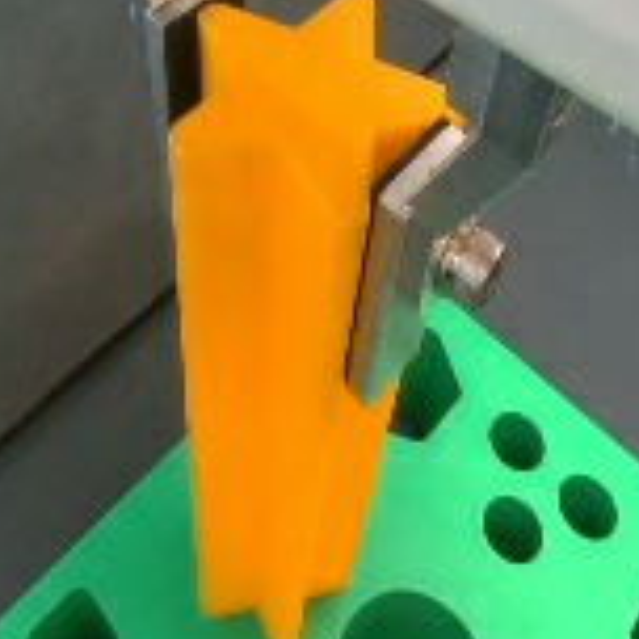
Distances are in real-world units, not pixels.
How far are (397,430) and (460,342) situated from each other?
0.05 m

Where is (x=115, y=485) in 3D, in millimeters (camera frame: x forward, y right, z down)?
(301, -97, 59)

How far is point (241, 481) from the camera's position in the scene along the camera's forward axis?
0.17m

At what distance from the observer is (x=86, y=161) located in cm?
33.2

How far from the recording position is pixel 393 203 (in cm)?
11.2

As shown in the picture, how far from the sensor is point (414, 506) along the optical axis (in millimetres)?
252

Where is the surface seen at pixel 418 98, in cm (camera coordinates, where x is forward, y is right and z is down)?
(12.5, 1.7, -3.0)

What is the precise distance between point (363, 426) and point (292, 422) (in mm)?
23

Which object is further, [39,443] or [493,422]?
[39,443]

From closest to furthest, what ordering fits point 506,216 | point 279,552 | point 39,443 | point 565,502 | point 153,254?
1. point 279,552
2. point 565,502
3. point 39,443
4. point 153,254
5. point 506,216

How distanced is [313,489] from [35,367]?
0.21 meters

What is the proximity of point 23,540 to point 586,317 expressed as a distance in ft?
1.01

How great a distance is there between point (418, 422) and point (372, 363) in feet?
0.68

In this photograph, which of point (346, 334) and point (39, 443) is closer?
point (346, 334)

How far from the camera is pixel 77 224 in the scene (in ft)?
1.08

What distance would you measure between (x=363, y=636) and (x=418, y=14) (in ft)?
1.22

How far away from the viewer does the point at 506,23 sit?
0.261 ft

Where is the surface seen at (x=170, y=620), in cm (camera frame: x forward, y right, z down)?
(22.0, -5.2, 7.9)

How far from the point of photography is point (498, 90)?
101 millimetres

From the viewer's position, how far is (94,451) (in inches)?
12.21

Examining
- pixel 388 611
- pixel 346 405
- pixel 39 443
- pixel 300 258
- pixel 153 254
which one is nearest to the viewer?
pixel 300 258

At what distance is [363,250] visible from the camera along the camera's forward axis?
119mm

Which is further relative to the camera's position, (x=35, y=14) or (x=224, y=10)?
(x=35, y=14)
